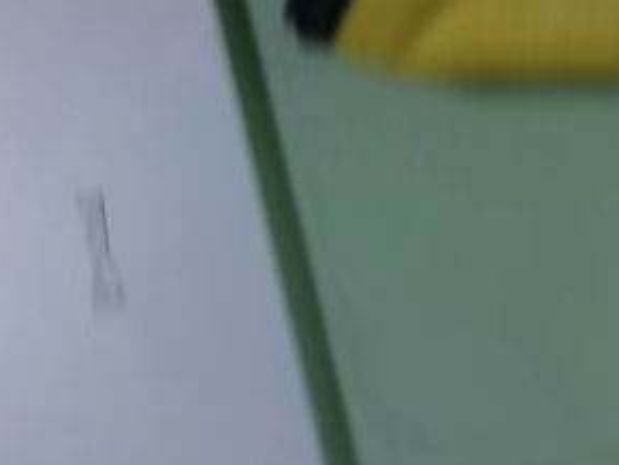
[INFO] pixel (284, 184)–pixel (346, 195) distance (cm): 2.0
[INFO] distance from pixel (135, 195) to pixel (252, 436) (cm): 8.8
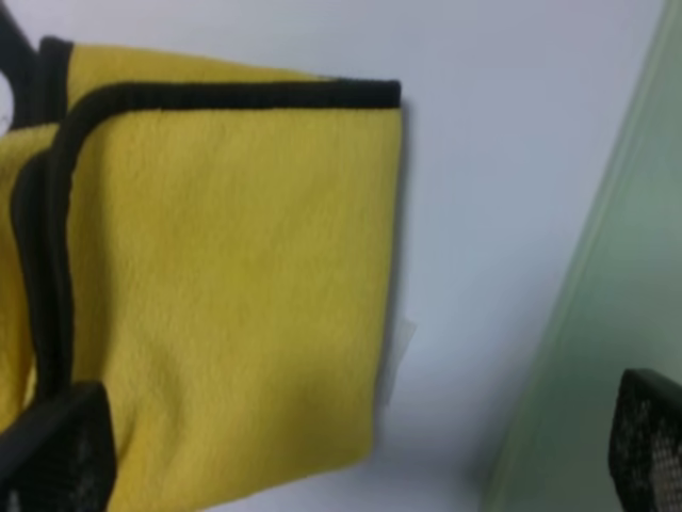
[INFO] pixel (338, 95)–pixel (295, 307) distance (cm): 7.9
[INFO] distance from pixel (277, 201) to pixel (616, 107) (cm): 14.5
